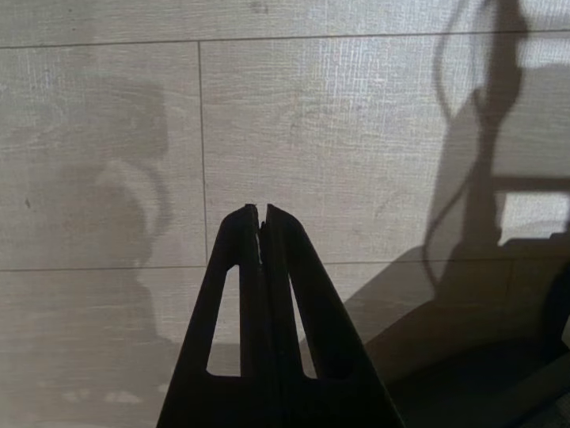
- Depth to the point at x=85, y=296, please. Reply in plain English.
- Looking through the camera, the point at x=85, y=296 is about 18 in away.
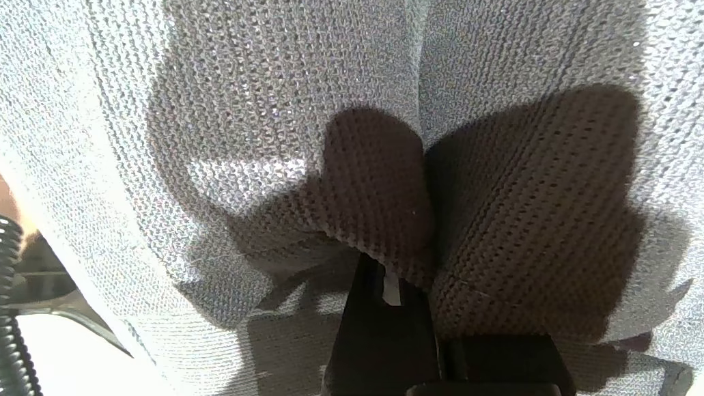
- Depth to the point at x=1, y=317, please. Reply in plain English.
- Looking through the camera, the point at x=1, y=317 is about 12 in away.
